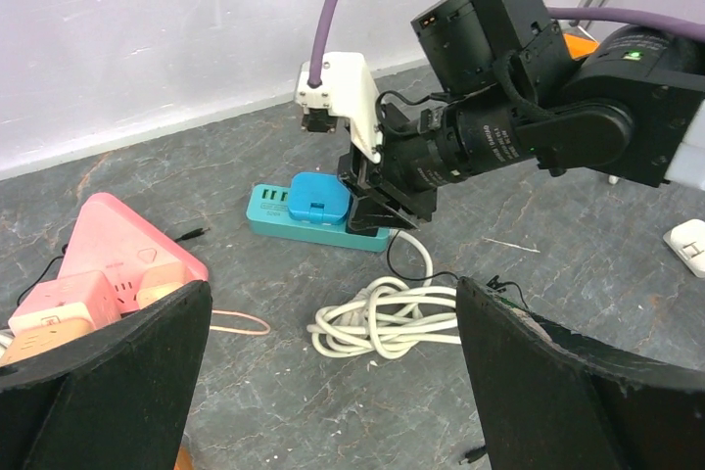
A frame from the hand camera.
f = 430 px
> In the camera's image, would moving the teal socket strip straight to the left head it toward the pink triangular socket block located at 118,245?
Yes.
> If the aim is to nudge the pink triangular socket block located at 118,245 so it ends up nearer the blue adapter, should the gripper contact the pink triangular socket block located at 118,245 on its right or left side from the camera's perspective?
Left.
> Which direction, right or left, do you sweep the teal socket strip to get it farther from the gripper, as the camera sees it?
Left.
